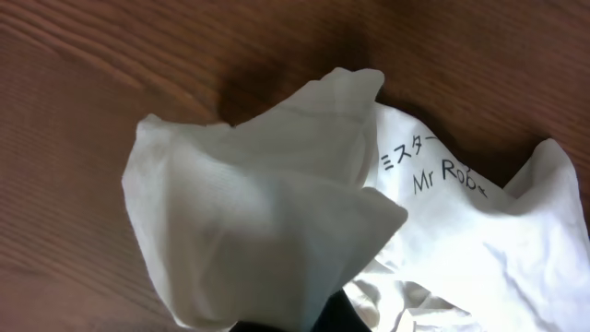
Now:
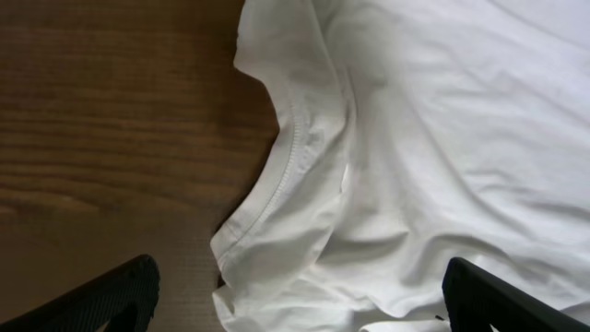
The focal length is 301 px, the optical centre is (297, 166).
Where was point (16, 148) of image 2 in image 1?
[164, 35]
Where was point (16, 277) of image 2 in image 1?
[123, 144]
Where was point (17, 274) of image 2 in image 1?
[125, 143]
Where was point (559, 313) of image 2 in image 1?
on the gripper
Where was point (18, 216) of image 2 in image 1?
[144, 94]
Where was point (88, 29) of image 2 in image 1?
out of view
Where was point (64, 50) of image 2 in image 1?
out of view
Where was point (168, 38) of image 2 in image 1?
out of view
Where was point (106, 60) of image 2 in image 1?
out of view
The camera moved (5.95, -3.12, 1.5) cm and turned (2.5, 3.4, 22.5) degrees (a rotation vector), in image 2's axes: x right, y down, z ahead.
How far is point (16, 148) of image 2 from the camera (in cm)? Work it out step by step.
In image 1: (164, 35)
Lens distortion: small
Without the rotation = (164, 35) rotated by (-2.5, -3.4, -22.5) degrees = (106, 111)
Parallax in x = 106 - 16 = 90 px
Pixels from centre = 106 - 297 = -191 px
Depth = (focal length · move right - pixels from centre · move ahead) / parallax = (301 · 5.95 - (-191) · 1.5) / 90 = (1790.95 - (-286.5)) / 90 = 2077.45 / 90 = 23.1 cm
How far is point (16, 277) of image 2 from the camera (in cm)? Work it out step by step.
In image 1: (123, 144)
Lens distortion: small
Without the rotation = (123, 144) rotated by (-2.5, -3.4, -22.5) degrees = (106, 231)
Parallax in x = 106 - 16 = 90 px
Pixels from centre = 106 - 297 = -191 px
Depth = (focal length · move right - pixels from centre · move ahead) / parallax = (301 · 5.95 - (-191) · 1.5) / 90 = (1790.95 - (-286.5)) / 90 = 2077.45 / 90 = 23.1 cm
